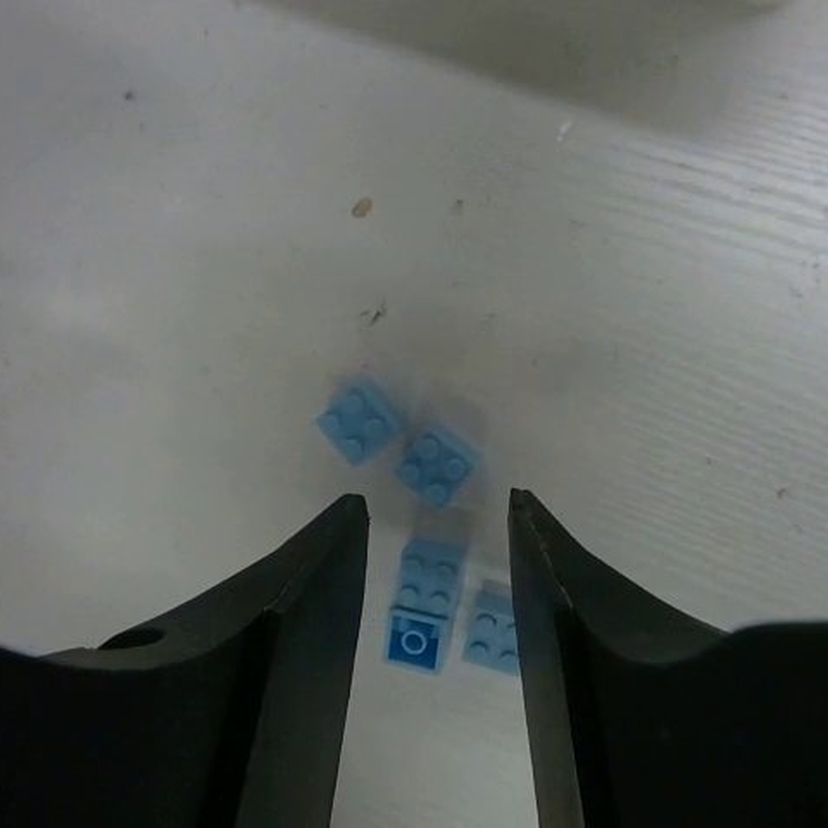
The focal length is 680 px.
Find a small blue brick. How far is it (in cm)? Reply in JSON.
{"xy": [359, 423], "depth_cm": 17.1}
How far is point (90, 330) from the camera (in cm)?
19.1
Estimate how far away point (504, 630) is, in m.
0.173
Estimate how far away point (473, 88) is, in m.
0.160
